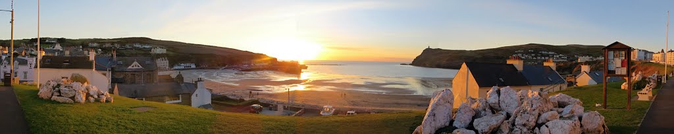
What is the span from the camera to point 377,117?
18328 mm

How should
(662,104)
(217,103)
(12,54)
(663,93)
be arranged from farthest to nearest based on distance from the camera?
1. (217,103)
2. (12,54)
3. (663,93)
4. (662,104)

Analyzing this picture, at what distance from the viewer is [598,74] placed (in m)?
51.5

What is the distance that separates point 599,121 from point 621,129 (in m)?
2.35

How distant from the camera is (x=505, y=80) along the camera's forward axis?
3759 cm

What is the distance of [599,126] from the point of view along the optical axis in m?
12.4

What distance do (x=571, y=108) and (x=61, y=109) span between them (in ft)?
70.4

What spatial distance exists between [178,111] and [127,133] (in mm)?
4656

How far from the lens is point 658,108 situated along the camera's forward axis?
18297mm

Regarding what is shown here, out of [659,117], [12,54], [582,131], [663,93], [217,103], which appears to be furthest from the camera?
[217,103]

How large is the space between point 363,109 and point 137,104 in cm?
2855

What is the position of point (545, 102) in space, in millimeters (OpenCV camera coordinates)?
(7231, 1234, 13180)

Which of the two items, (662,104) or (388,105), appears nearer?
(662,104)

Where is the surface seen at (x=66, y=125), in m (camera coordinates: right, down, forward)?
(-10.73, 2.30, 15.08)

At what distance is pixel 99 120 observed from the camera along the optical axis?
16.3 meters

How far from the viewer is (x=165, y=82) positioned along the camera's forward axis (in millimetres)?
46625

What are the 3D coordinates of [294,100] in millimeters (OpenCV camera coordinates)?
(-6475, 5019, 57906)

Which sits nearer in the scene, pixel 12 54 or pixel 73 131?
pixel 73 131

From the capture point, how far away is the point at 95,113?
686 inches

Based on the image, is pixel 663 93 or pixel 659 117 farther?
pixel 663 93

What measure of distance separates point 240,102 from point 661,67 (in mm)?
68099

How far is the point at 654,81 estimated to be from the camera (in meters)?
30.3

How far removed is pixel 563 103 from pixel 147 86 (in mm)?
37248
